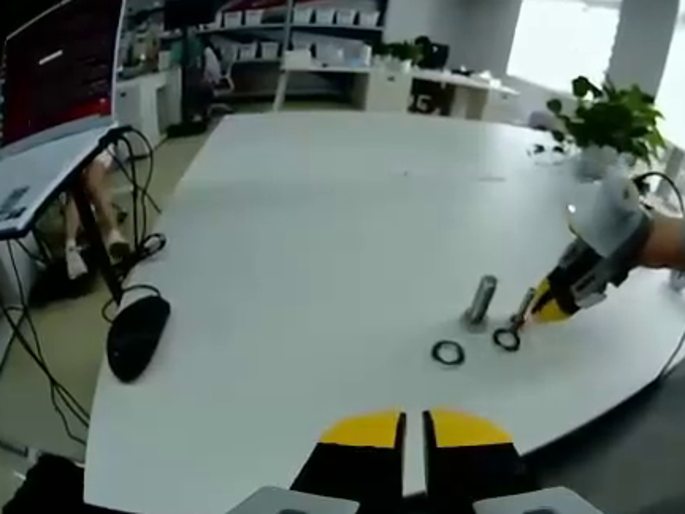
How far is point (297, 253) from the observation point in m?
0.471

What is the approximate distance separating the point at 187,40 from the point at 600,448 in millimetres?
4383

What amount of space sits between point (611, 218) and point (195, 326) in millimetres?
439

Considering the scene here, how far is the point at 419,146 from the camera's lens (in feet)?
2.883

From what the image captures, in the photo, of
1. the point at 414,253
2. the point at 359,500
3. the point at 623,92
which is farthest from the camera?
the point at 623,92

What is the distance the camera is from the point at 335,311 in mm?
383

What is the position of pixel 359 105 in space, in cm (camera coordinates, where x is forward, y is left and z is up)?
(335.4, -12.8, 161.7)

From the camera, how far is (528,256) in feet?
1.567

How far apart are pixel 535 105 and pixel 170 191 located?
3.842 metres

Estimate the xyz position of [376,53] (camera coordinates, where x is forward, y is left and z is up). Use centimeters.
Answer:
(293.8, -25.5, 204.9)

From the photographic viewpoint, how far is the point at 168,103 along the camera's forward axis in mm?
3449

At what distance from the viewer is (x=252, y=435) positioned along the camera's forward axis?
0.857 feet

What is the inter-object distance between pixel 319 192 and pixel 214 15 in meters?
3.766

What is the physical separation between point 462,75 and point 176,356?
3321mm

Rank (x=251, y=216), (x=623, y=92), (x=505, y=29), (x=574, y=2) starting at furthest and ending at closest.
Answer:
(x=505, y=29), (x=574, y=2), (x=623, y=92), (x=251, y=216)

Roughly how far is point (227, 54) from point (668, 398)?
19.196 feet

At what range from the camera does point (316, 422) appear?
0.274m

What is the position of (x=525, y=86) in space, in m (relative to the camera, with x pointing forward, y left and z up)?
(3.250, -2.114, 2.109)

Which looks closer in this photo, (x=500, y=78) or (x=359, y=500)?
(x=359, y=500)

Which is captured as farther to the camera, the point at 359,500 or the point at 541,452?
the point at 541,452

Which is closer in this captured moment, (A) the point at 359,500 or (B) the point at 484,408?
(A) the point at 359,500

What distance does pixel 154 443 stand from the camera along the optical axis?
242 millimetres

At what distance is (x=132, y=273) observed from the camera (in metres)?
0.425
